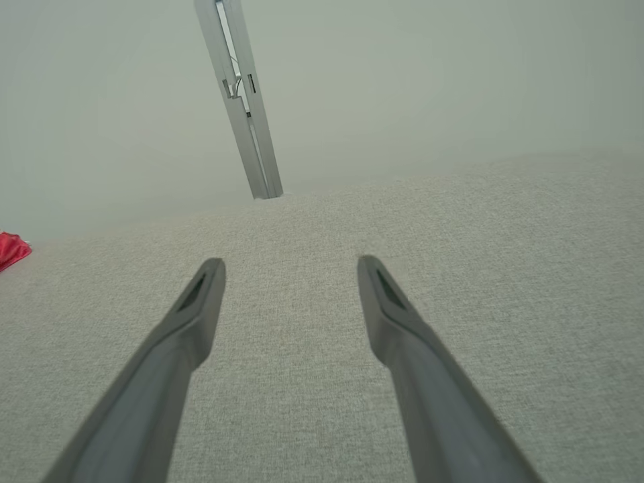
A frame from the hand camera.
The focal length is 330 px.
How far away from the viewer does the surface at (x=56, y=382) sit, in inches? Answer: about 9.1 in
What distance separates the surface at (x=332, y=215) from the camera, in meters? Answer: about 0.382 m
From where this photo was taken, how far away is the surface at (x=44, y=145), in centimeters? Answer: about 67.8 cm
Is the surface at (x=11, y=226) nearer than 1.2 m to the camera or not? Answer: yes
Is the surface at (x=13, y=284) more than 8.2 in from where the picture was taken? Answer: yes
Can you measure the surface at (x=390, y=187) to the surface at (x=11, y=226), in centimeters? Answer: about 100.4 cm
